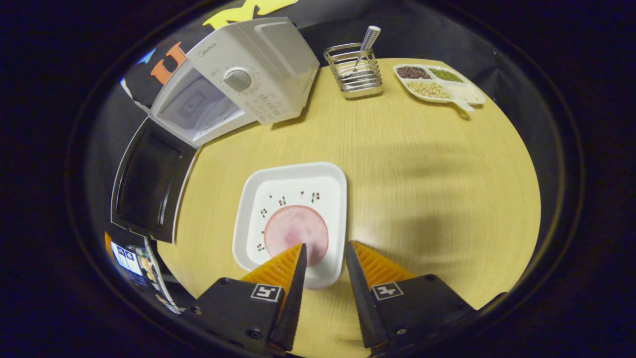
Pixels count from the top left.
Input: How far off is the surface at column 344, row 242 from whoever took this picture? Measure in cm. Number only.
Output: 13.8
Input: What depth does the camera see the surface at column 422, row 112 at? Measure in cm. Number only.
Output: 17.1
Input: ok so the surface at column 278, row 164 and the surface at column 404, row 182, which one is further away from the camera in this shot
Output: surface at column 278, row 164
